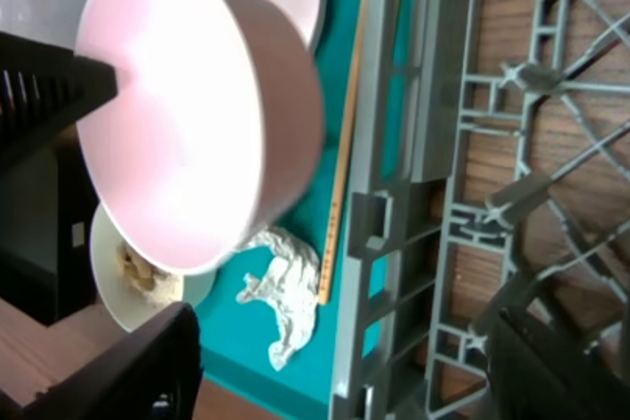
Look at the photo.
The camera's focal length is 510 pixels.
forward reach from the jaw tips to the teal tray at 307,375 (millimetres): 190
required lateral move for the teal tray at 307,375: left
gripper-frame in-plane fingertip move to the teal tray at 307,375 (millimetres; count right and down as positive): [-27, 230]
